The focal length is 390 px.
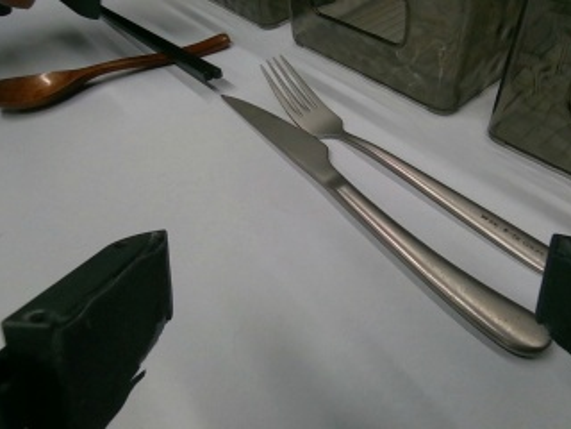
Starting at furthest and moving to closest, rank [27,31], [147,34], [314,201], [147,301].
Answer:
[27,31] → [147,34] → [314,201] → [147,301]

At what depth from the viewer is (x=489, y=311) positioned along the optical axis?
14.1 centimetres

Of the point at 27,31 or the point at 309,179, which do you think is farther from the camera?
the point at 27,31

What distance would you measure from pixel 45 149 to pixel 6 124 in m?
0.055

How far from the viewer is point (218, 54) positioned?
30.6cm

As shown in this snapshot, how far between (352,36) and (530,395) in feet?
0.706

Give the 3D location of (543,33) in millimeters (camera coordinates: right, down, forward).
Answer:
(108, -76, 154)

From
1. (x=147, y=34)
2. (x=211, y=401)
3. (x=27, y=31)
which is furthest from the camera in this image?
(x=27, y=31)

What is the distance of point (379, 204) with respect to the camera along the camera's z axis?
18.5cm

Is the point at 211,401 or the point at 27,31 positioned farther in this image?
the point at 27,31

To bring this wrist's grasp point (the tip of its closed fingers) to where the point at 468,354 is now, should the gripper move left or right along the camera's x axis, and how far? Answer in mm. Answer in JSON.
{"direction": "right", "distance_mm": 49}

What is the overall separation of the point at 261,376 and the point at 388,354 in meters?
0.047

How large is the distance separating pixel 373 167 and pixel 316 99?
0.071m

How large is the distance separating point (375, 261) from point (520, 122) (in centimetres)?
10.4

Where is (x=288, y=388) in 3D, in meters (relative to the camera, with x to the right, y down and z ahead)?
(0.001, 0.062, 0.139)

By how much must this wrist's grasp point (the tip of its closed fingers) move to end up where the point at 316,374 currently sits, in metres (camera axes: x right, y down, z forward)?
(-0.006, 0.051, 0.028)

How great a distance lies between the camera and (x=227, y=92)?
0.882ft

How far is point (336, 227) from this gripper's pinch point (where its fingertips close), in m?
0.069

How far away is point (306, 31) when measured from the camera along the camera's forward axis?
0.922ft

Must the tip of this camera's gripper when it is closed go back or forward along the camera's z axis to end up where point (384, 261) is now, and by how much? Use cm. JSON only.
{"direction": "forward", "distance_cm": 5.3}

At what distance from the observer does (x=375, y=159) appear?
20.5cm

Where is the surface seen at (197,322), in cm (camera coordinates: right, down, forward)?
(-3.6, 4.4, 16.2)

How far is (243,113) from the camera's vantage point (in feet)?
0.819

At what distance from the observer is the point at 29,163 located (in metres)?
0.253

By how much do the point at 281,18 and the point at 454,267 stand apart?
0.856 ft

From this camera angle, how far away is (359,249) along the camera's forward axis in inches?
6.72

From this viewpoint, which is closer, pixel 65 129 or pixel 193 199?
pixel 193 199
